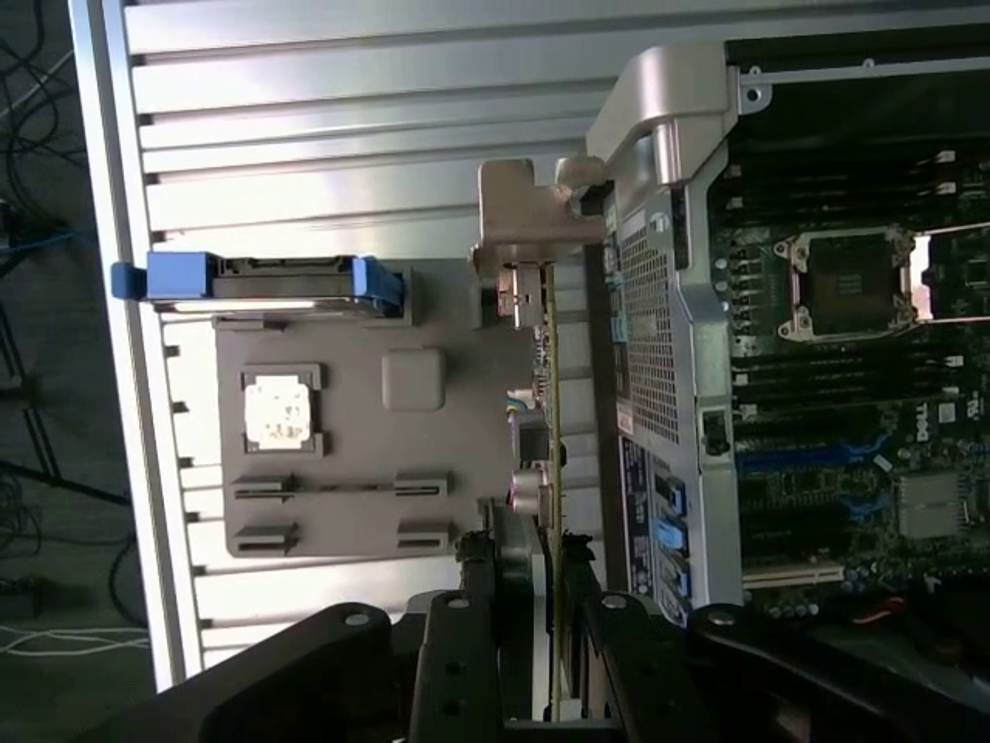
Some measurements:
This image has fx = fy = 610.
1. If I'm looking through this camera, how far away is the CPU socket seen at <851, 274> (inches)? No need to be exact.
16 inches
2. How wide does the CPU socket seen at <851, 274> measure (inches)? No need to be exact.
3 inches
